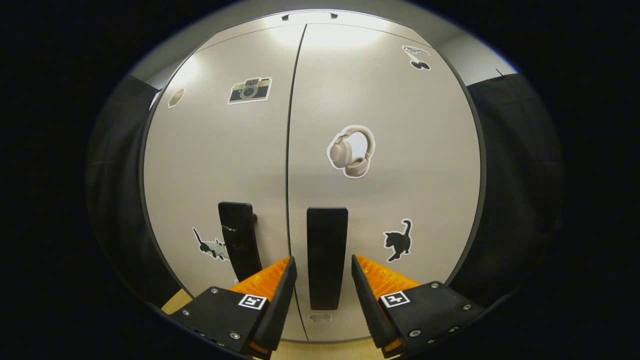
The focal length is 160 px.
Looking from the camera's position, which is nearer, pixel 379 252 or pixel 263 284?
pixel 263 284

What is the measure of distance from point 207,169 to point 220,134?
0.048 m

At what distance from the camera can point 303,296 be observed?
0.172 meters

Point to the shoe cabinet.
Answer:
[400,165]

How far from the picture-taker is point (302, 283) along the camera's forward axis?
17.0 centimetres

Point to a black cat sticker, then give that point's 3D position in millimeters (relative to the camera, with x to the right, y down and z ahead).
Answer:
[399, 240], at (96, 79, 169)

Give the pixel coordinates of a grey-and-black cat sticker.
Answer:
[212, 245]

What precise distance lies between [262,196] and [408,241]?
0.604ft

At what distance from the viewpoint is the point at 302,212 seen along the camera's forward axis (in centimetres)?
16.1

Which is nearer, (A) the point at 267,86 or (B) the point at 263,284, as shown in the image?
(B) the point at 263,284

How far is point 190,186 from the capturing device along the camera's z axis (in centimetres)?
15.3

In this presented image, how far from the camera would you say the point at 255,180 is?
0.155 meters

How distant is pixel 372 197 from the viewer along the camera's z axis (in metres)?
0.163

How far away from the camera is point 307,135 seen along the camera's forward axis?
153 mm

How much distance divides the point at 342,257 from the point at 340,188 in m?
0.080

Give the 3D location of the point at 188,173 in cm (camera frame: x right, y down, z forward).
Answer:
(-16.8, -1.4, 15.1)

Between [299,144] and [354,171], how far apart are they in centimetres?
6.3

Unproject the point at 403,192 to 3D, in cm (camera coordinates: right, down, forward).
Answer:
(9.3, 1.1, 16.4)

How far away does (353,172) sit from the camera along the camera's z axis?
0.522 feet
